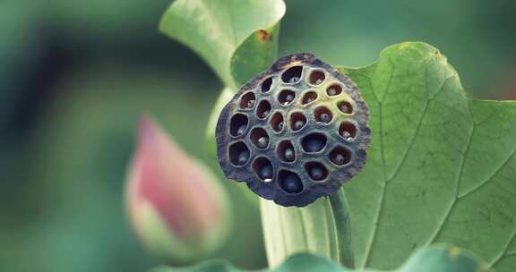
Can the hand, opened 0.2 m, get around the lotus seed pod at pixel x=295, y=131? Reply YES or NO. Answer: YES
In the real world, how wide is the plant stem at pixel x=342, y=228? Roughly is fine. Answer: 0.01 m
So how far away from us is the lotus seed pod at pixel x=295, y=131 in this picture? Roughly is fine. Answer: 1.03 m
